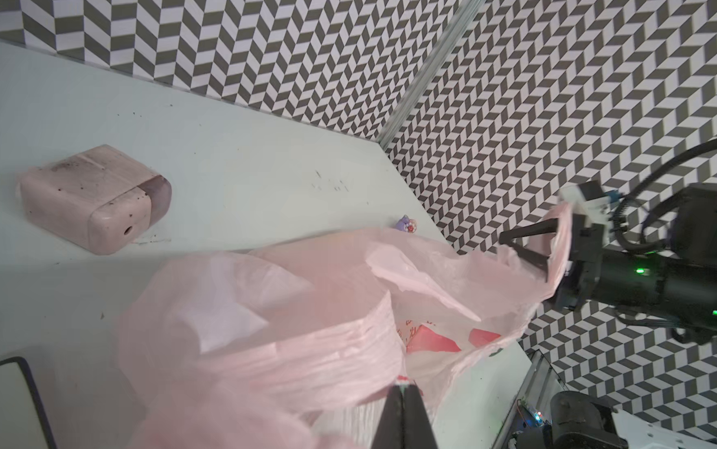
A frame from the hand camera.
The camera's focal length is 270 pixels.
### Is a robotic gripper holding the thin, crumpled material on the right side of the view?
Yes, a gripper on the right is holding part of the material.

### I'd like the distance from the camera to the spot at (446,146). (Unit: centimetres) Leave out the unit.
76.2

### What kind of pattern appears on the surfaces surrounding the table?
They bear a repeating geometric pattern of black, white and grey shapes resembling stacked cubes.

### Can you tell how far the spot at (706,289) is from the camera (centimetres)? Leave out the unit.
19.2

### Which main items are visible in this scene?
Crumpled pink sheet or bag, pink box, light-coloured table, robotic grippers, small purple object

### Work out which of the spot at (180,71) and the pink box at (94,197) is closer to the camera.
pink box at (94,197)

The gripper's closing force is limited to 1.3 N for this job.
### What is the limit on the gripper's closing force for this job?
The gripper's closing force is limited to 1.3 N.

